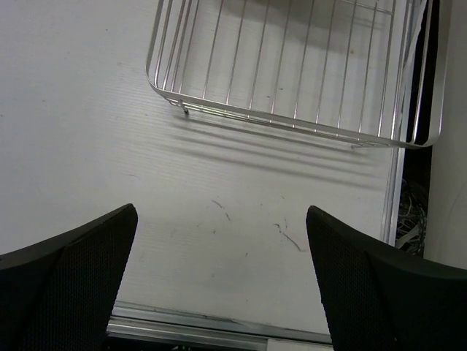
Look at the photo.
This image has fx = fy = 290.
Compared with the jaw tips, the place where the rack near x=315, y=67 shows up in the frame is higher.
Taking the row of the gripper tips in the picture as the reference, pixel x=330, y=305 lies below it.
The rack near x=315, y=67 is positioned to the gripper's right.
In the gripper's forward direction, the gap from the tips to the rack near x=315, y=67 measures 0.293 metres.
